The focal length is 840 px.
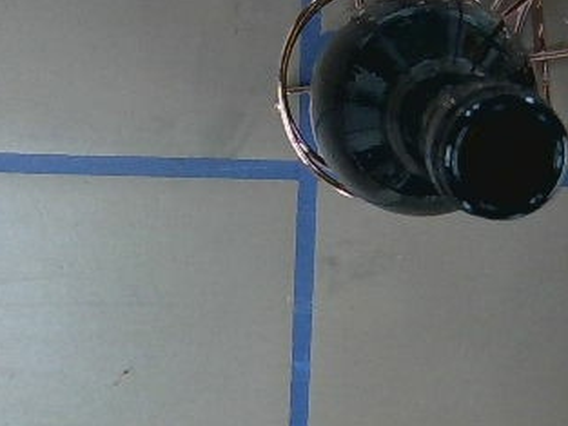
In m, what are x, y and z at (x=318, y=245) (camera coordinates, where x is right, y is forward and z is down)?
(0.018, 0.432, 0.017)

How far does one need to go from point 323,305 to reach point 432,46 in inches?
8.41

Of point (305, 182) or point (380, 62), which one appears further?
point (305, 182)

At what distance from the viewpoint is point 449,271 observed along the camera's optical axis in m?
0.433

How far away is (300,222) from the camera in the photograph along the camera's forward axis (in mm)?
430

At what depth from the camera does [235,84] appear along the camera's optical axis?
418 millimetres

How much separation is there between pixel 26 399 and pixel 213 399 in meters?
0.099

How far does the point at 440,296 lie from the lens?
435 mm

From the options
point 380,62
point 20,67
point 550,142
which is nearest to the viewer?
point 550,142

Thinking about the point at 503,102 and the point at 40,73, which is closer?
the point at 503,102

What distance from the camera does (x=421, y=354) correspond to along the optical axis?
441 millimetres

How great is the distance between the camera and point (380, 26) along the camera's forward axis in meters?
0.257

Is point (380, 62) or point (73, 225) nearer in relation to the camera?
point (380, 62)

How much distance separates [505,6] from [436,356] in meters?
0.183

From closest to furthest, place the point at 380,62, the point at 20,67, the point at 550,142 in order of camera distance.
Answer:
the point at 550,142
the point at 380,62
the point at 20,67

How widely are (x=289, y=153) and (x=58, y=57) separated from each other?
122 mm

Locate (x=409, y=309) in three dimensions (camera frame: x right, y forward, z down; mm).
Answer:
(66, 437, 50)

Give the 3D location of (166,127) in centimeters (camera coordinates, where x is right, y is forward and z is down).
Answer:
(-5.9, 42.3, -4.3)

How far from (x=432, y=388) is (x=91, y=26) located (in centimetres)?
25.5

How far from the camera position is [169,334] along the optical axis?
0.442 m

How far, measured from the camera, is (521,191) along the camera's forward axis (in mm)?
174

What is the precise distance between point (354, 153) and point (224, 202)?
0.581 ft

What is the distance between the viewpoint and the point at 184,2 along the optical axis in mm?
412
